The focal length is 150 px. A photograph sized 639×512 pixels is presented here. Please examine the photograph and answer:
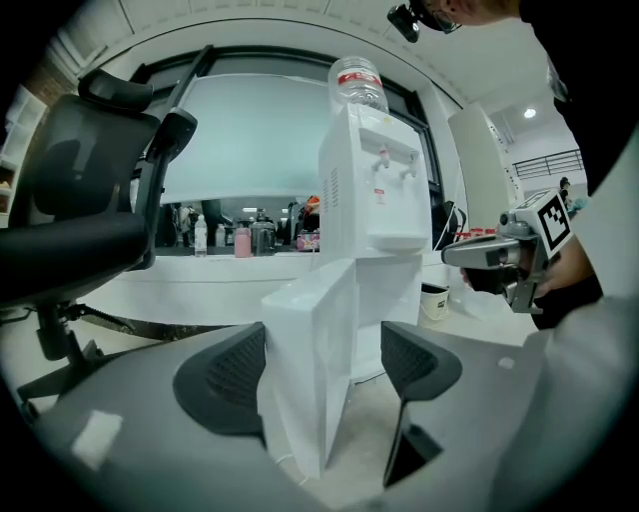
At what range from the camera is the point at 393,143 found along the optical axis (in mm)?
370

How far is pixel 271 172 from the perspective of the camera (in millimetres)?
903

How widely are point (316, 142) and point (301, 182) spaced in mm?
354

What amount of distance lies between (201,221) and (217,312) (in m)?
0.478

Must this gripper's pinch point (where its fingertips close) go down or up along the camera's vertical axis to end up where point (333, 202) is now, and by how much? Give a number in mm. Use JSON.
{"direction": "up", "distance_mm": 205}

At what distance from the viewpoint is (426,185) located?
41.2 cm

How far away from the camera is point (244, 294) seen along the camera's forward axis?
56.8 centimetres

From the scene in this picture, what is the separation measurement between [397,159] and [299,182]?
0.705 meters

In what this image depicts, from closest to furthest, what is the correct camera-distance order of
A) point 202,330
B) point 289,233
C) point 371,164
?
point 371,164 < point 202,330 < point 289,233

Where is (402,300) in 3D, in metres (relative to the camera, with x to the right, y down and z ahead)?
(0.270, 0.158, 0.448)

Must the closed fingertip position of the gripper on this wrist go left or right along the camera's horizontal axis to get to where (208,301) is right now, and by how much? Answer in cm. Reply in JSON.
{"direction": "left", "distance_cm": 47.3}

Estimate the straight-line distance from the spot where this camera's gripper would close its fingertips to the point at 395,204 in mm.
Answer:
410

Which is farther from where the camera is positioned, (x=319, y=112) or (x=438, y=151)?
(x=438, y=151)

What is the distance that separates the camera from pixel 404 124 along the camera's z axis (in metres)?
0.378

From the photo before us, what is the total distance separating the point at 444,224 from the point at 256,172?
56.93 inches

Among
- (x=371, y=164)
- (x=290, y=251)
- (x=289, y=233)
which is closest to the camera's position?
(x=371, y=164)

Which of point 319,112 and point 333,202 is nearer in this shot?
point 333,202

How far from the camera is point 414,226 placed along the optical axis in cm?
42.5

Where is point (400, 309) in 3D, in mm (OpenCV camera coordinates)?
(267, 190, 449)

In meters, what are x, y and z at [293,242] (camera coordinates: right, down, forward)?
(-0.176, -0.064, 0.946)

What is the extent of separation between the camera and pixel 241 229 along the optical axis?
645 mm

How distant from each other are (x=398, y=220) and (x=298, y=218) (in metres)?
0.727

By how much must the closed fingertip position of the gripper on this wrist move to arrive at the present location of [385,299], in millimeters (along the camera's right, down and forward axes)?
(192, 91, 320)

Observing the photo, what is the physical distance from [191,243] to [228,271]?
59.7cm

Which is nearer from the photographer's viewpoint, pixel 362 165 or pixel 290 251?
pixel 362 165

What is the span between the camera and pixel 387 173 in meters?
0.395

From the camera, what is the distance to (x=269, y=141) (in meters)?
0.878
